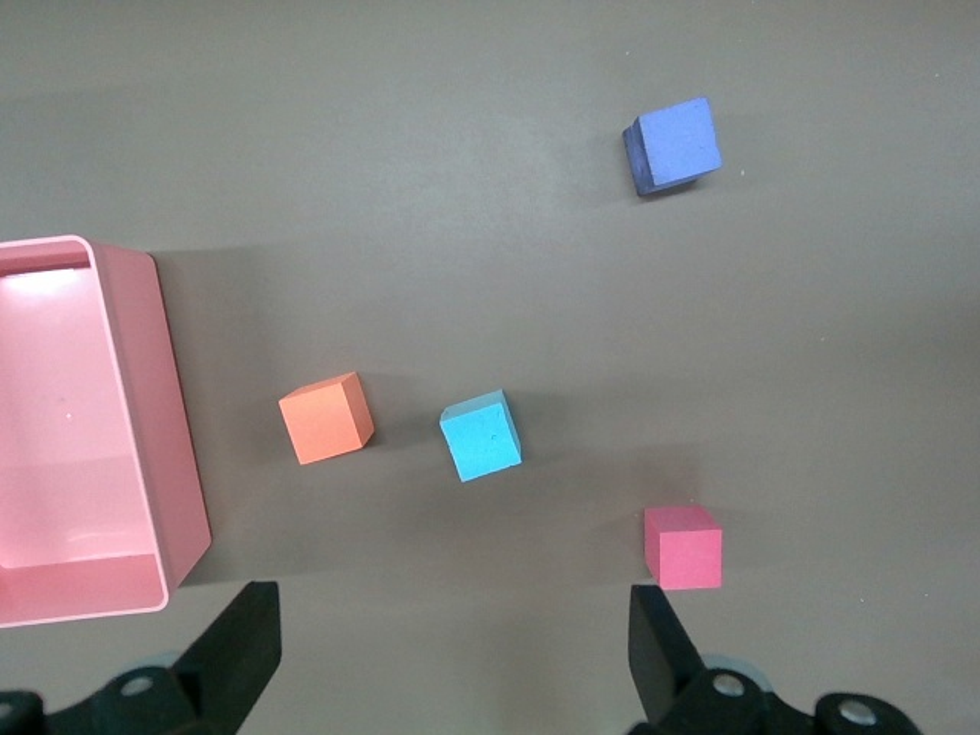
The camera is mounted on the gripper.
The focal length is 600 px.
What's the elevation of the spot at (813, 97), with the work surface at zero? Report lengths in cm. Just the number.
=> 0
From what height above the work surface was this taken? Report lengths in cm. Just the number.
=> 57
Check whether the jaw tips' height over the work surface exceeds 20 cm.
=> Yes
